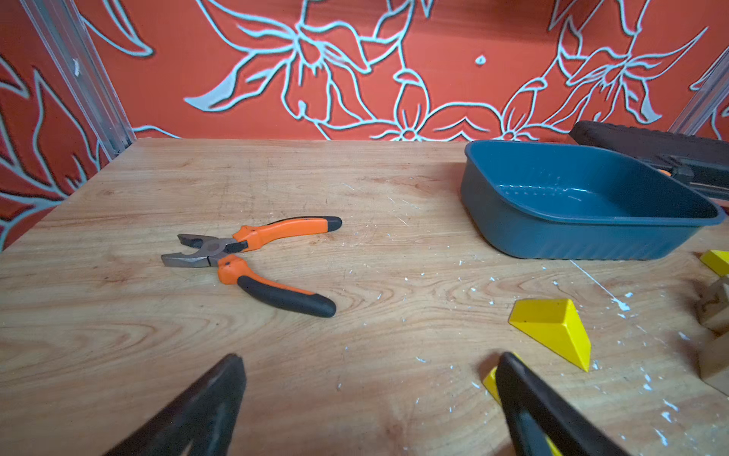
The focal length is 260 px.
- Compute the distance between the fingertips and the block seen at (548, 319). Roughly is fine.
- 17 centimeters
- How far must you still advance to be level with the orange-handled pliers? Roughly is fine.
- 13 centimeters
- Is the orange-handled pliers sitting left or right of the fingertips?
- left
